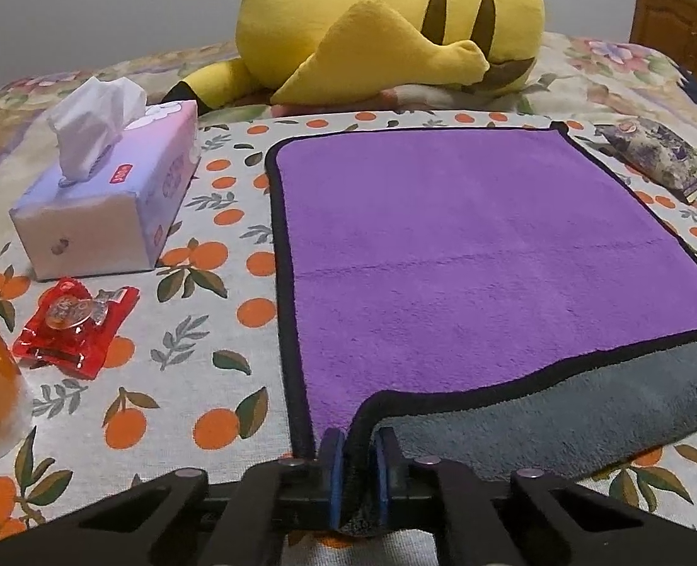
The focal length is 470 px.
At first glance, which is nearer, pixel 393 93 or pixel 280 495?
pixel 280 495

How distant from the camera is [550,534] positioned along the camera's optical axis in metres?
0.065

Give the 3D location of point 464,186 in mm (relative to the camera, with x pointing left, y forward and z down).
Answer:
(-84, 332, -72)

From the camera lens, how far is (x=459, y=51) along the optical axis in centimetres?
45.7

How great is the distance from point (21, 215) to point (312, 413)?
8.22 inches

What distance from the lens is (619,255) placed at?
27.3 centimetres

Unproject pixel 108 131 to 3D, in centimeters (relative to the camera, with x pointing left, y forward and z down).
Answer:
(14.2, 24.3, -9.3)

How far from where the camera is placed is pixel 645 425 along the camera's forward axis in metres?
0.166

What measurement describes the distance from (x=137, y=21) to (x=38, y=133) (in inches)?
42.07

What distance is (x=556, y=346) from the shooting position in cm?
21.4

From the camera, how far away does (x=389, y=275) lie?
254 mm

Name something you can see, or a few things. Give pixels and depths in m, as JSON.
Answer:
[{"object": "purple towel", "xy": [485, 254], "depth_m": 0.269}, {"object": "plush", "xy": [391, 15], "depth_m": 0.396}]

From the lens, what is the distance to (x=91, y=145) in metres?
0.232

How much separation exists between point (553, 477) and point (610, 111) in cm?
65.2

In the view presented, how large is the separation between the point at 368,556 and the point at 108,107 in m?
0.268

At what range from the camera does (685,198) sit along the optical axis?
346 mm

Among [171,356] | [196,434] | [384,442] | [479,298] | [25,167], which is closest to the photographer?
[384,442]

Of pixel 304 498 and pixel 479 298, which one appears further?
pixel 479 298
